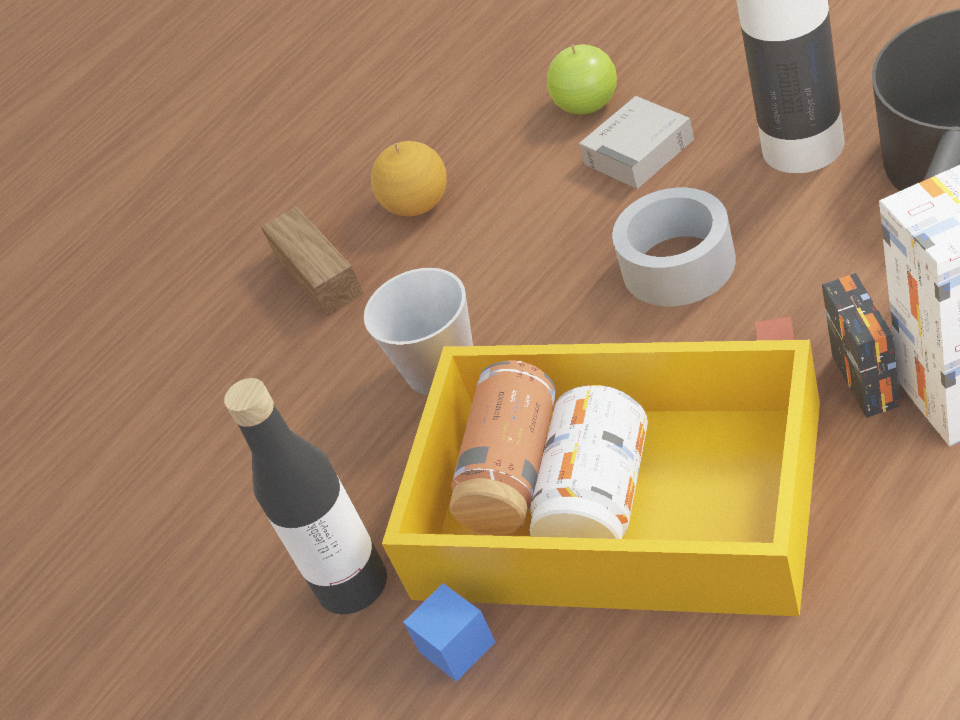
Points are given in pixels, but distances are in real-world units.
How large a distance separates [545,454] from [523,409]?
3.9 centimetres

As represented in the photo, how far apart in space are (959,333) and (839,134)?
37.5 centimetres

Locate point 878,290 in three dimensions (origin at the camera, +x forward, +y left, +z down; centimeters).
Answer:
(126.7, -33.6, -5.9)

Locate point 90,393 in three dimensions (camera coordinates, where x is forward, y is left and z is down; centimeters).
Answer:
(144.6, 37.5, 3.2)

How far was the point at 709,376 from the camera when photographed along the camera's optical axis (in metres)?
1.19

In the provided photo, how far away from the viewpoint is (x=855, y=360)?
1143mm

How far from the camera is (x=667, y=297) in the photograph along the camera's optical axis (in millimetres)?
1311

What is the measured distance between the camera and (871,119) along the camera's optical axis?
55.72 inches

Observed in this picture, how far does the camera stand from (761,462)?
3.848 ft

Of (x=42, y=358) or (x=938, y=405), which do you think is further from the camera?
(x=42, y=358)

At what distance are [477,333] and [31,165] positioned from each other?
0.68 metres

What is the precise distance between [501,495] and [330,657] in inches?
7.45

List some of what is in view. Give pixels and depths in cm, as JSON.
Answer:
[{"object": "bottle", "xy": [307, 505], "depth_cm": 108.9}, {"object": "cube", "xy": [449, 632], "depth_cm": 109.4}]

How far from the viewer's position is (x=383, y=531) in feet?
4.04

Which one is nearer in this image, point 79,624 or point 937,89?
point 79,624

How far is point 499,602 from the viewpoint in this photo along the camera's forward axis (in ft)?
3.77

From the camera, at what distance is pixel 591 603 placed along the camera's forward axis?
1122 mm

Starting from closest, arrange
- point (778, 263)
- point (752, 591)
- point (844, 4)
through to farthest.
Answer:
1. point (752, 591)
2. point (778, 263)
3. point (844, 4)
